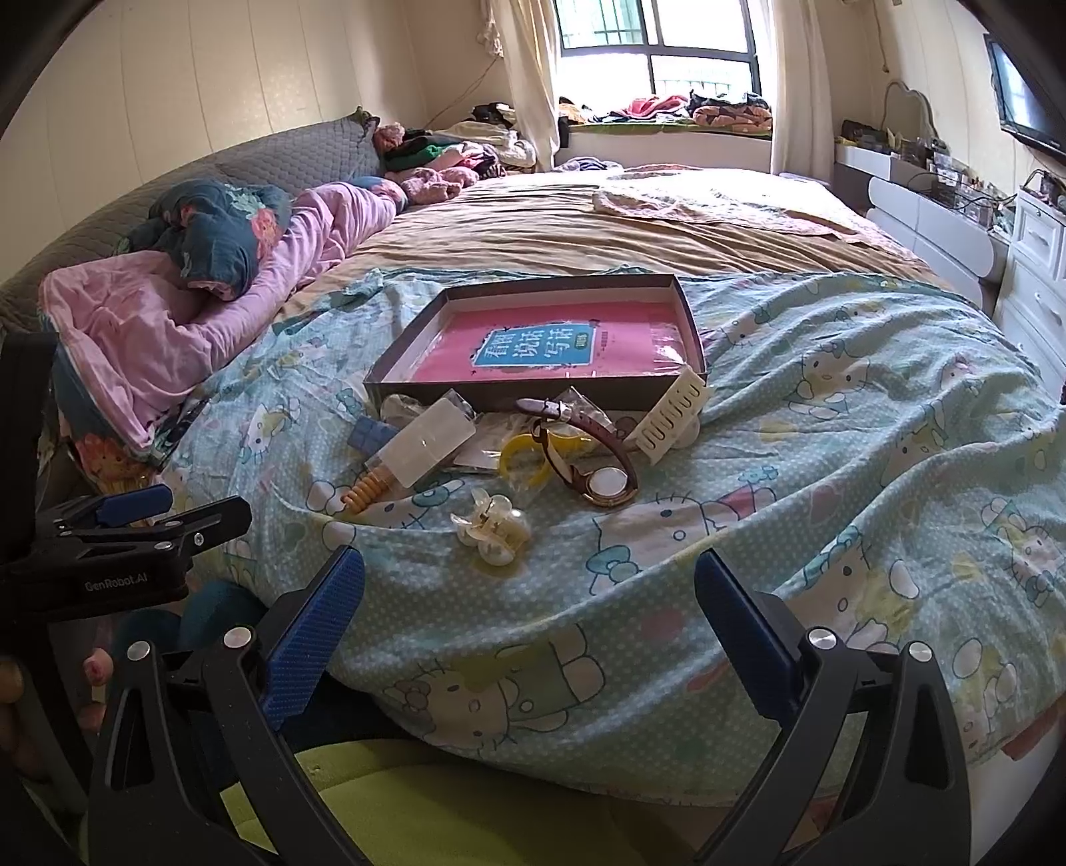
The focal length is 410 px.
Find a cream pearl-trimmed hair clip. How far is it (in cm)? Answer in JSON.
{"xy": [494, 527], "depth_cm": 23.7}
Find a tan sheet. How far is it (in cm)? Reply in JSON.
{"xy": [600, 227], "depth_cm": 76.6}
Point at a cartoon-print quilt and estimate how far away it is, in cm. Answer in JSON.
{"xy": [833, 414], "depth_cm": 28.0}
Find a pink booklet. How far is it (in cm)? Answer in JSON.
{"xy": [553, 347], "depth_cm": 41.6}
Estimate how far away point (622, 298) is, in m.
0.477
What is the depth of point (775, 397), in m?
0.309
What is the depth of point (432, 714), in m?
0.208
